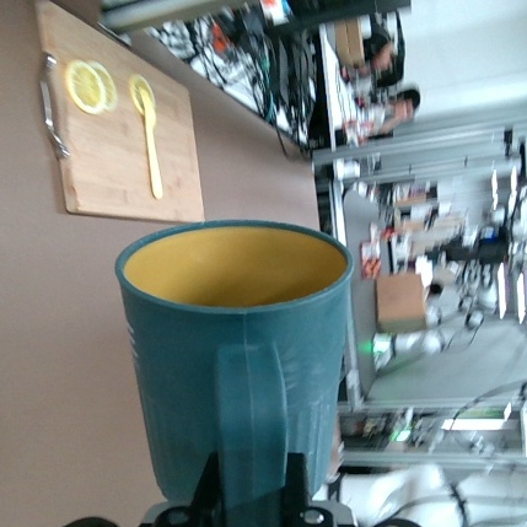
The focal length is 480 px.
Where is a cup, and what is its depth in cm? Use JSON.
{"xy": [213, 344], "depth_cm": 13.2}
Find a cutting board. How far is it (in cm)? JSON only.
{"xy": [106, 181], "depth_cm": 60.9}
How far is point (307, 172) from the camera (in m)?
1.718
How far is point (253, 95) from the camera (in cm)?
122.0
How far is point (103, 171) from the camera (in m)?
0.605
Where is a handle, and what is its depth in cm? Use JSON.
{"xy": [251, 386], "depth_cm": 12.0}
